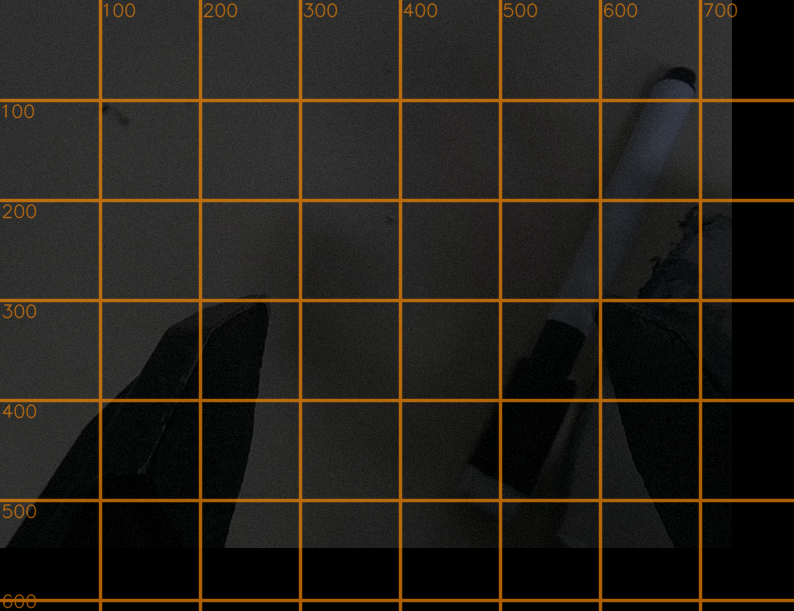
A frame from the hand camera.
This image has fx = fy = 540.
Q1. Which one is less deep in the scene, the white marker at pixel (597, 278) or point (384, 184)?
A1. The white marker at pixel (597, 278), by the look of it.

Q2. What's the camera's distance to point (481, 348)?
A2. 12.1 cm, roughly.

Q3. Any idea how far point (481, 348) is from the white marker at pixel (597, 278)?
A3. Somewhere around 3.0 cm.

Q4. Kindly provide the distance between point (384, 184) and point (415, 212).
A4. They're about 1.1 cm apart.

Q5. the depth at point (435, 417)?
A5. Looks like 11.8 cm.

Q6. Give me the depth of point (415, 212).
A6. Roughly 13.1 cm from the viewpoint.

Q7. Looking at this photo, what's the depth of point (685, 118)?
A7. 12.1 cm.

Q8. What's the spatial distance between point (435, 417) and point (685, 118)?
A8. 9.1 cm

